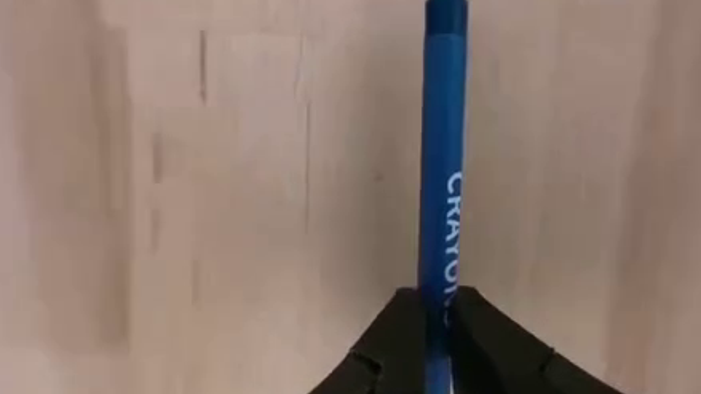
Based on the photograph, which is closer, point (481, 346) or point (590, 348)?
point (481, 346)

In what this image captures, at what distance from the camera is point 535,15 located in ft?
0.339

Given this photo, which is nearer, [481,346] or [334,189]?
[481,346]

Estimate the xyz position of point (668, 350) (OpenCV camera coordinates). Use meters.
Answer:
(0.073, 0.035, 0.112)

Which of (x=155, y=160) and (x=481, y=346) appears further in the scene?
(x=155, y=160)

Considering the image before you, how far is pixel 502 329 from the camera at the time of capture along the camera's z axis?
0.081m

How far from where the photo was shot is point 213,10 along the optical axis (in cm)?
10.9

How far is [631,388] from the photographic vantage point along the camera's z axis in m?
0.115

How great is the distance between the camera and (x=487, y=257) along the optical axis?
11.2 centimetres

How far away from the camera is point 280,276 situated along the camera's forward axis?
0.383ft

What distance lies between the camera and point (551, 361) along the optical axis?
0.226 feet

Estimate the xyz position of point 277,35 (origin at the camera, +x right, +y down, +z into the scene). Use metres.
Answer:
(-0.015, -0.033, 0.109)

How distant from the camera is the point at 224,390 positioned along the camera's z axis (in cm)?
12.2

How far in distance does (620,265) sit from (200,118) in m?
0.097

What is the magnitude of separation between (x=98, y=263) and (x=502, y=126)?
0.094 meters

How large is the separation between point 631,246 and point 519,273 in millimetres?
25

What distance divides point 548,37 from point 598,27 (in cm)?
1.0

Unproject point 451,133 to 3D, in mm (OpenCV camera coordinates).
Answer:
(17, -11, 88)

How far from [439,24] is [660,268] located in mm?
74

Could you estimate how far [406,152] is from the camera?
0.361 feet
